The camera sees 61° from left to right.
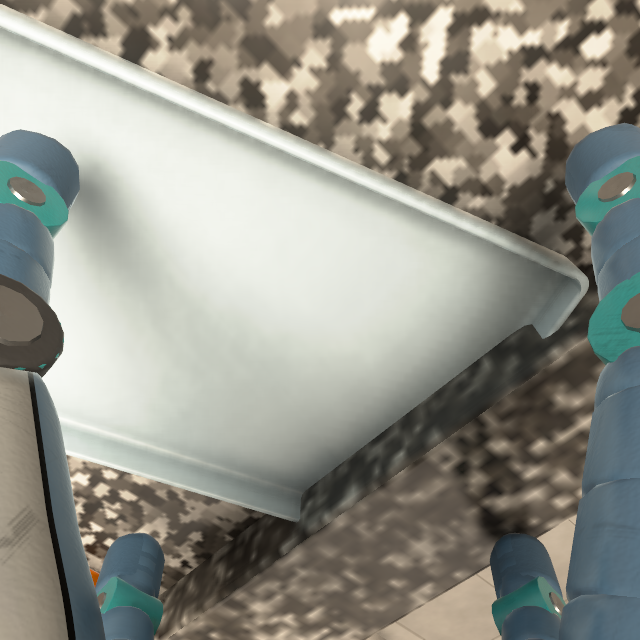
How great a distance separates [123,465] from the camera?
0.150m

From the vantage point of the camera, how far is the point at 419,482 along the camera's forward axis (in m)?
0.143

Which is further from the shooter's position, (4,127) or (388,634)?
(388,634)

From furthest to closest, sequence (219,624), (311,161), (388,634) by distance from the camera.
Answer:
(388,634), (219,624), (311,161)

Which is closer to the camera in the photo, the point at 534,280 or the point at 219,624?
the point at 534,280

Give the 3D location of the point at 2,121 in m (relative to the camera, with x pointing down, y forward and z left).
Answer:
(-0.042, 0.116, 0.067)

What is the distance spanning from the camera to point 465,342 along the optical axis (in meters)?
0.143

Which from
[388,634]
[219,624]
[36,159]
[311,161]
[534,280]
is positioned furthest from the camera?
[388,634]

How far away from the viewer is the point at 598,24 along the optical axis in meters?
0.110

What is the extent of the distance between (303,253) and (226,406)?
51 millimetres

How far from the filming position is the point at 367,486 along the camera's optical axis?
146mm

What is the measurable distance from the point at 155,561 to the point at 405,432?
0.074m

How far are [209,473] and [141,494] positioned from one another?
0.029 meters

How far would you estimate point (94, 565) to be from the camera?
18.9 centimetres

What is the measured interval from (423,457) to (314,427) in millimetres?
33

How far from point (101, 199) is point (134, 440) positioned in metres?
0.071

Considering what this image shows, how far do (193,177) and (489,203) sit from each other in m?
0.068

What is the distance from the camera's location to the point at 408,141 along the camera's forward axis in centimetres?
12.1

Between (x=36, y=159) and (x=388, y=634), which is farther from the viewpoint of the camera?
(x=388, y=634)

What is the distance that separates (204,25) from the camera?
110 millimetres

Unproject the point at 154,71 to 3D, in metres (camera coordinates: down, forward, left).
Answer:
(-0.052, 0.114, 0.035)

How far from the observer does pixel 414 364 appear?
0.146 m

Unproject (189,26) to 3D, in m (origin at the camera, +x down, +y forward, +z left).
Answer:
(-0.059, 0.110, 0.026)
